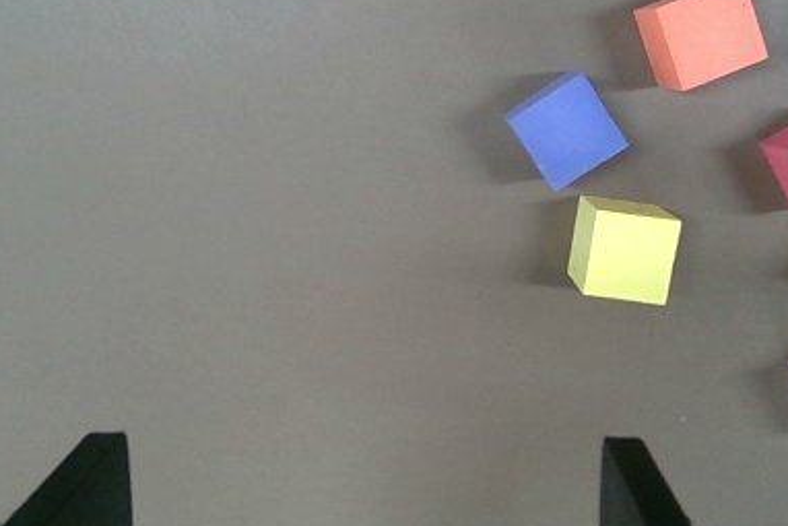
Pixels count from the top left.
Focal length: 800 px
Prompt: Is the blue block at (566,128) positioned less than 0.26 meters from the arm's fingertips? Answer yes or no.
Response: No.

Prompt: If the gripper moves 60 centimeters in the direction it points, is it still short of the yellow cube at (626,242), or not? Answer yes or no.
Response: No.

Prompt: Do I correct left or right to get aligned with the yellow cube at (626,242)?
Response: Right.

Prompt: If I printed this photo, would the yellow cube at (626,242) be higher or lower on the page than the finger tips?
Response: Higher.

